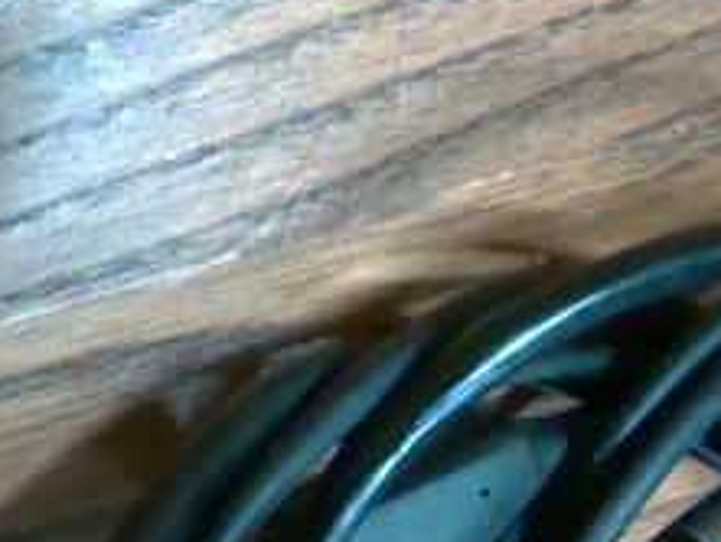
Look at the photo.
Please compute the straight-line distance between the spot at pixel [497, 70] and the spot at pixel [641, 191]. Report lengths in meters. My estimate is 0.023 meters.
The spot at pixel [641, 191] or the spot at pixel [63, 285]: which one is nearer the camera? It looks like the spot at pixel [63, 285] is nearer.
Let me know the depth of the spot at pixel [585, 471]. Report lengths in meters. 0.108 meters, roughly.
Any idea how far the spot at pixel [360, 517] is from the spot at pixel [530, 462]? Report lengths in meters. Just about 0.021 meters.
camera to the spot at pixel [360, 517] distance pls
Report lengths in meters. 0.094 meters.
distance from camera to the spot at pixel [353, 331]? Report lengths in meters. Around 0.105 meters.
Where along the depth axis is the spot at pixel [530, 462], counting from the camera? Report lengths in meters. 0.107 meters.
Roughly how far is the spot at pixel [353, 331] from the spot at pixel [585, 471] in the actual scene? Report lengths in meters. About 0.026 meters, straight-line.
